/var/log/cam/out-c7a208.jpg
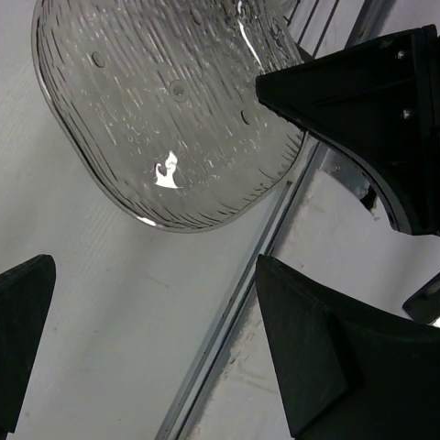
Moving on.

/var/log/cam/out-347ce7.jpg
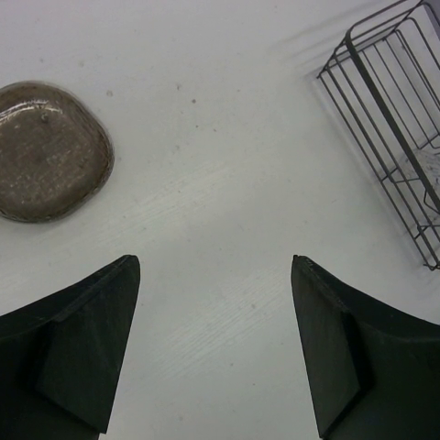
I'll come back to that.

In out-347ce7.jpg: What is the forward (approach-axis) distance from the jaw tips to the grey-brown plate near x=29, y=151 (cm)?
Approx. 21.9 cm

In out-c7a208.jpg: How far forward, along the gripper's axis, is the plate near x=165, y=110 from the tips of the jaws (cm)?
Approx. 8.5 cm

